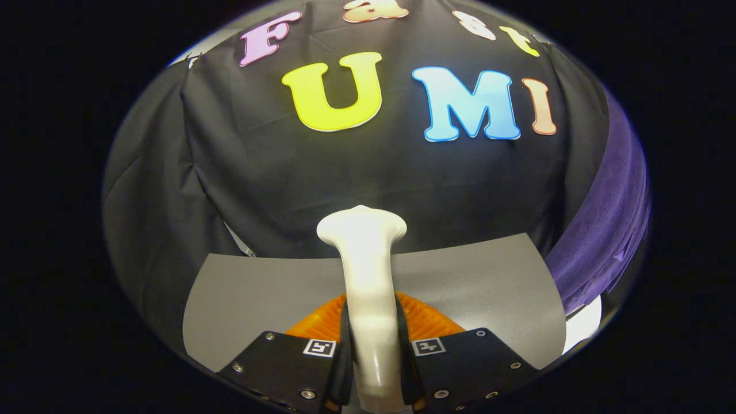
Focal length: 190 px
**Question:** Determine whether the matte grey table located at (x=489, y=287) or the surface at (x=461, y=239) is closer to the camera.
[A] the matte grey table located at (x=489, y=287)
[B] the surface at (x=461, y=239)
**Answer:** [A] the matte grey table located at (x=489, y=287)

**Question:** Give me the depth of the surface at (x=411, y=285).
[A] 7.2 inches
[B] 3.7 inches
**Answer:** [A] 7.2 inches

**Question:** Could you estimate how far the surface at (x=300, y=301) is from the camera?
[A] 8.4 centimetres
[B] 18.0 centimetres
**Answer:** [B] 18.0 centimetres

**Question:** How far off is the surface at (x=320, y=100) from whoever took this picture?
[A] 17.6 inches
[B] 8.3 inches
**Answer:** [A] 17.6 inches

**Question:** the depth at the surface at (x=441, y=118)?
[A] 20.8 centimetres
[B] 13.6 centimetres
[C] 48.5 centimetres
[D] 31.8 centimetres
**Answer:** [C] 48.5 centimetres

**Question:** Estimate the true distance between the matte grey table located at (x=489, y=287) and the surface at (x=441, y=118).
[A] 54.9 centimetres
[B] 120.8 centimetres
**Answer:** [A] 54.9 centimetres

